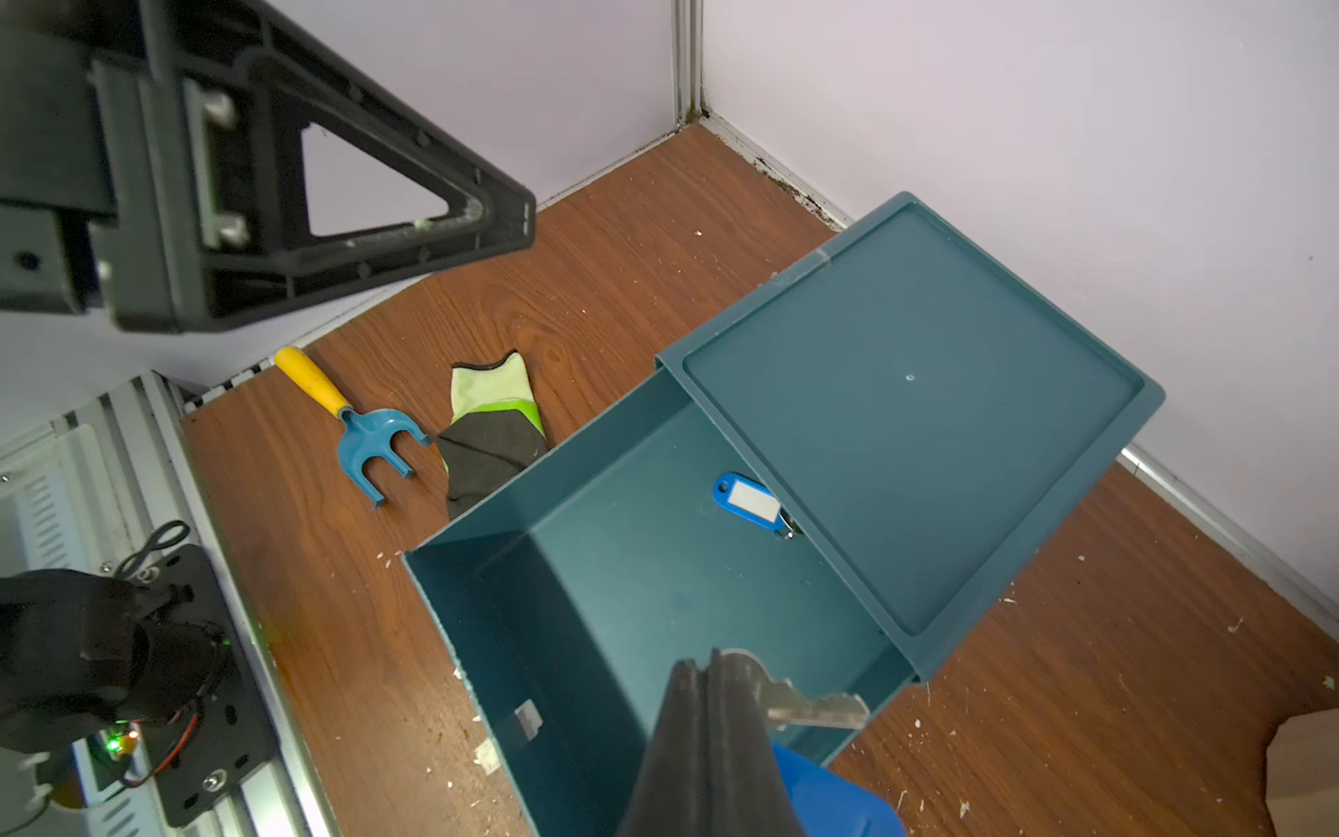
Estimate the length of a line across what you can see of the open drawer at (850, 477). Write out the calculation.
True span ≈ 40.4 cm
Edges: (487, 725), (1077, 324)
Span in the image = √((1077 − 487)² + (725 − 324)²) = 713 px
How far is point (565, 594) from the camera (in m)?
0.38
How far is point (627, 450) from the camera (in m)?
0.41
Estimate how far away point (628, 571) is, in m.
0.38
